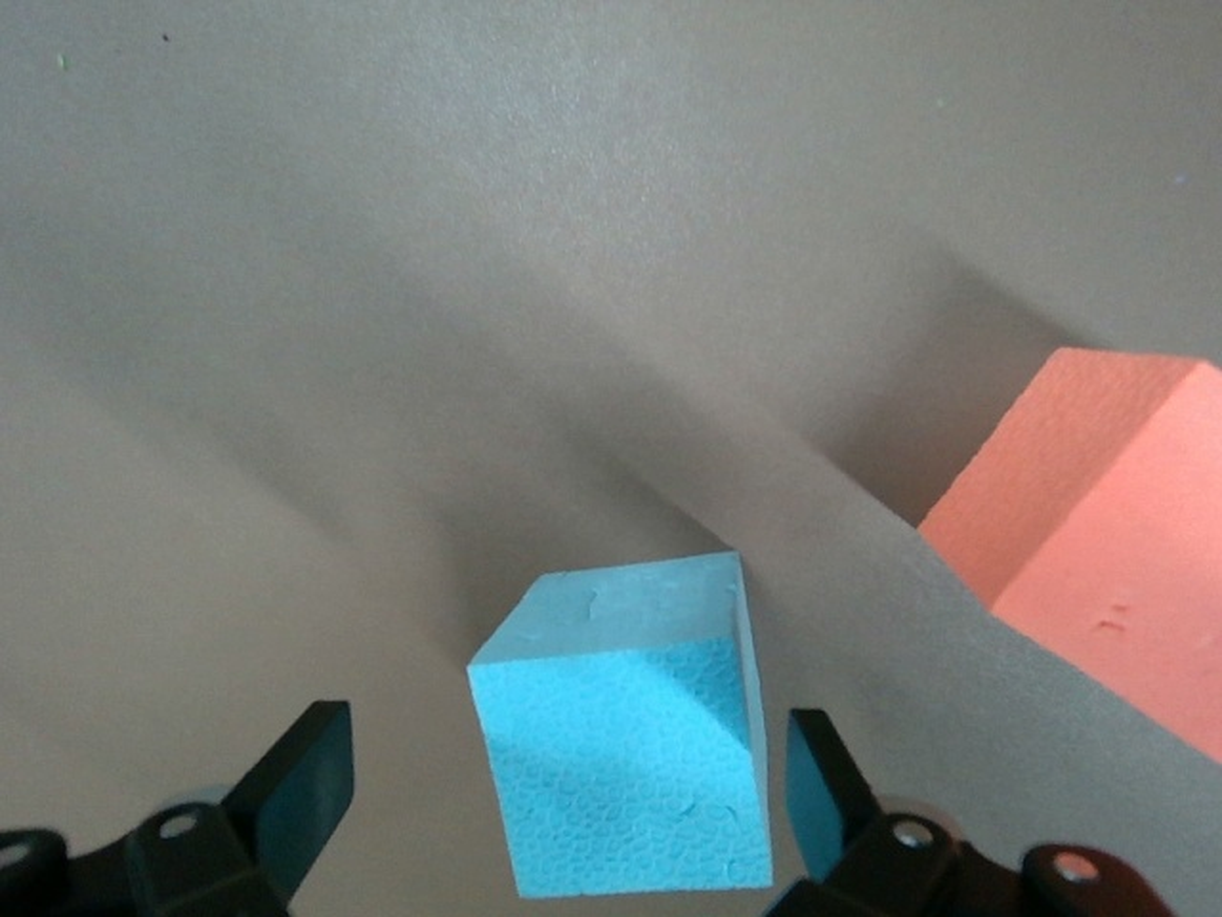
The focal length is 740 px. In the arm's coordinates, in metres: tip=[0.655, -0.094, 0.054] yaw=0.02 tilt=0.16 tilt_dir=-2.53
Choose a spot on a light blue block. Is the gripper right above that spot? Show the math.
Light blue block: at (617, 682)
Spot straight below the gripper: (570, 746)
Gap right in the picture ≈ 0.012 m
Gap up in the picture ≈ 0.019 m
Picture right, in the arm's axes = (cos(yaw), sin(yaw)) = (cos(0.02), sin(0.02)) = (1.000, 0.020)
Picture up, in the arm's axes = (-sin(yaw), cos(yaw)) = (-0.020, 1.000)
Move = gap right · picture right + gap up · picture up = 0.012 · (1.000, 0.020) + 0.019 · (-0.020, 1.000) = (0.012, 0.019) m
Goal = tip + move = (0.655, -0.094) + (0.012, 0.019) = (0.667, -0.075) m
Distance to move = √(0.012² + 0.019²) = 0.022 m
Lined up (within 0.02 m)? 0.022 ≥ 0.02, so no
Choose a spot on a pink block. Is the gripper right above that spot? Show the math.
Pink block: at (1079, 524)
Spot straight below the gripper: (570, 746)
Gap right in the picture ≈ 0.100 m
Gap up in the picture ≈ 0.053 m
Picture right, in the arm's axes = (cos(yaw), sin(yaw)) = (cos(0.02), sin(0.02)) = (1.000, 0.020)
Picture up, in the arm's axes = (-sin(yaw), cos(yaw)) = (-0.020, 1.000)
Move = gap right · picture right + gap up · picture up = 0.100 · (1.000, 0.020) + 0.053 · (-0.020, 1.000) = (0.099, 0.055) m
Goal = tip + move = (0.655, -0.094) + (0.099, 0.055) = (0.754, -0.039) m
Distance to move = √(0.099² + 0.055²) = 0.113 m
Lined up (within 0.02 m)? 0.113 ≥ 0.02, so no
